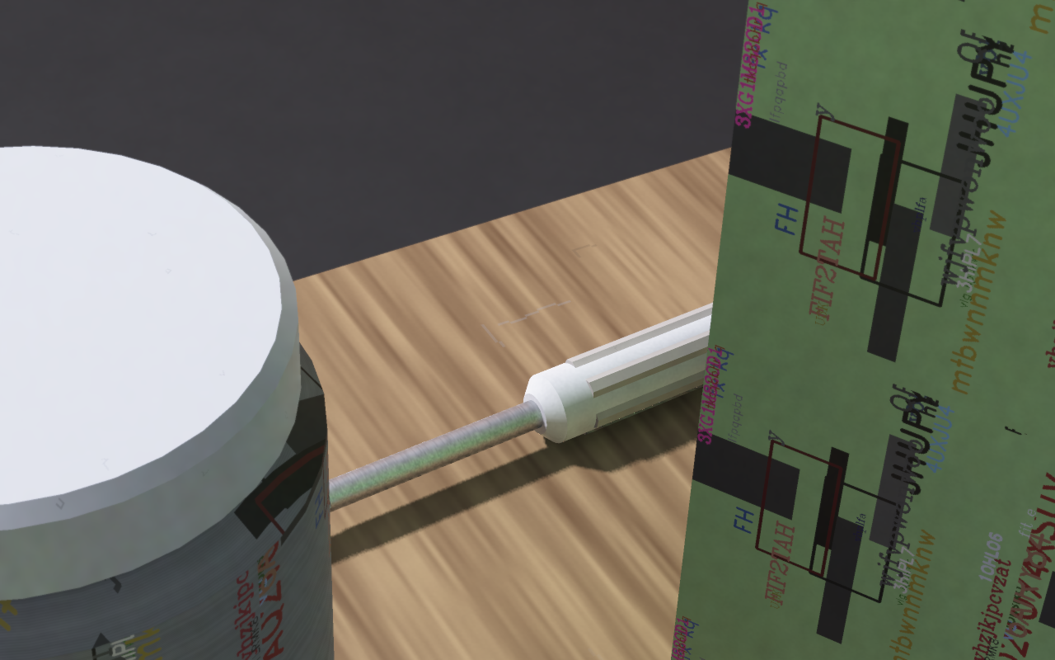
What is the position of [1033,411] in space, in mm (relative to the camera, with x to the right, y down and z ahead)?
(67, 11, 287)

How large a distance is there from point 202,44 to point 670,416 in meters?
1.461

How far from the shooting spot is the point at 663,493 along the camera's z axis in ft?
1.419

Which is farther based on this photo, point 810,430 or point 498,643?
point 498,643

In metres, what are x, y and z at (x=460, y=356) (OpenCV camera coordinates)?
(-0.014, 0.006, 0.463)

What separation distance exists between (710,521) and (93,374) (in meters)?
0.112

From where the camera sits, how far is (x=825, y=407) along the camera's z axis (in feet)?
1.002

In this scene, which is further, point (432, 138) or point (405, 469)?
point (432, 138)

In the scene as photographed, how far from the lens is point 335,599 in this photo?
407 mm

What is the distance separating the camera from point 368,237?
5.424ft

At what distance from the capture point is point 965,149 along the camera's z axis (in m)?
0.270

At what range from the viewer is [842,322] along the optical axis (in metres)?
0.295

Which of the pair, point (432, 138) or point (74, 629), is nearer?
point (74, 629)

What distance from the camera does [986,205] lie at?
0.273 meters

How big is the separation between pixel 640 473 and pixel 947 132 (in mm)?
178

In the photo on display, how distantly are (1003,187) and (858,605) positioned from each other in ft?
0.264

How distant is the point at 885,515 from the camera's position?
31.1 centimetres

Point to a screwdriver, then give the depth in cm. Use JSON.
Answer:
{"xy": [560, 403], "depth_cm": 43.2}
